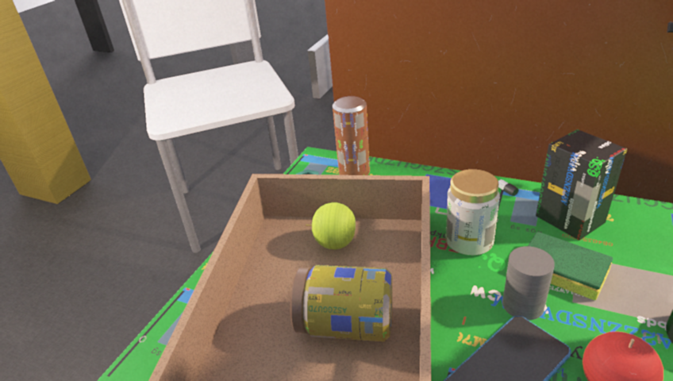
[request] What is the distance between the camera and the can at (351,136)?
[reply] 79.3 centimetres.
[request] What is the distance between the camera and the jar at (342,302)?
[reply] 53.3 centimetres.
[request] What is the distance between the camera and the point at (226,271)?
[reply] 63.2 centimetres.
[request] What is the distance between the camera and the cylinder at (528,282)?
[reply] 55.1 centimetres.
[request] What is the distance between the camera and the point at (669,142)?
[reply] 83.6 centimetres.
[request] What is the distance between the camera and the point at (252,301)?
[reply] 64.0 centimetres.
